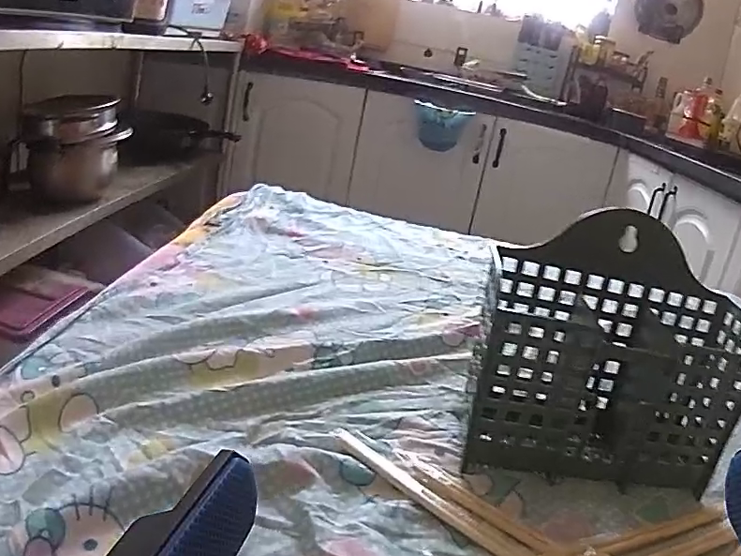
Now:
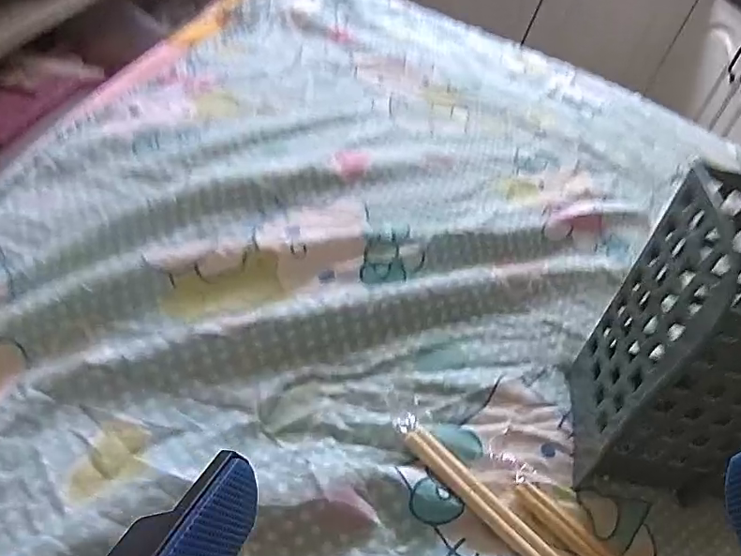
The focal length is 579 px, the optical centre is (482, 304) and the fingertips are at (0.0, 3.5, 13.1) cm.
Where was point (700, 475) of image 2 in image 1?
[554, 461]
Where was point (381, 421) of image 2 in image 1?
[324, 436]
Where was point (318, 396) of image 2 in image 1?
[284, 426]
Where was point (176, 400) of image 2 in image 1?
[195, 427]
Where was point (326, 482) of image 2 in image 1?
[286, 453]
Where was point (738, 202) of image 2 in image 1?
[532, 268]
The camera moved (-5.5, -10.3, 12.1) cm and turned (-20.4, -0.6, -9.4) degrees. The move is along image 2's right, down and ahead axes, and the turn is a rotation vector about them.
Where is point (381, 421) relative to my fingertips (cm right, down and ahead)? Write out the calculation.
Same point in image 1: (324, 436)
Lens distortion: small
Without the rotation = (324, 436) rotated by (20.4, 0.6, 9.4) degrees = (330, 201)
Parallax in y = 201 - 421 = -220 px
Pixels from centre = 201 - 304 = -103 px
Depth = (focal length * move down - pixels from centre * move ahead) / parallax = (579 * (-10.3) - (-103) * 12.1) / (-220) = (-5963.7 - (-1246.3)) / (-220) = -4717.4 / (-220) = 21.4 cm
Right of the camera = (x - centre x) * depth / focal length = (381 - 482) * 21.4 / 579 = -3.7 cm
Down from the camera = (y - centre y) * depth / focal length = (421 - 304) * 21.4 / 579 = 4.3 cm
Offset = (right, down, depth) - fingertips = (-3.7, 4.3, 21.4) - (0.0, 3.5, 13.1) = (-3.7, 0.8, 8.3) cm
Between the fingers? no
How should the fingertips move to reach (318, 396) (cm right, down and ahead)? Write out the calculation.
Same point in image 1: (284, 426)
Lens distortion: small
Without the rotation = (284, 426) rotated by (20.4, 0.6, 9.4) degrees = (291, 185)
Parallax in y = 185 - 396 = -211 px
Pixels from centre = 185 - 304 = -119 px
Depth = (focal length * move down - pixels from centre * move ahead) / parallax = (579 * (-10.3) - (-119) * 12.1) / (-211) = (-5963.7 - (-1439.9)) / (-211) = -4523.8 / (-211) = 21.4 cm
Right of the camera: about -6.3 cm
Down from the camera: about 3.5 cm
Offset = (right, down, depth) - fingertips = (-6.3, 3.5, 21.4) - (0.0, 3.5, 13.1) = (-6.3, 0.0, 8.3) cm
Between the fingers? no
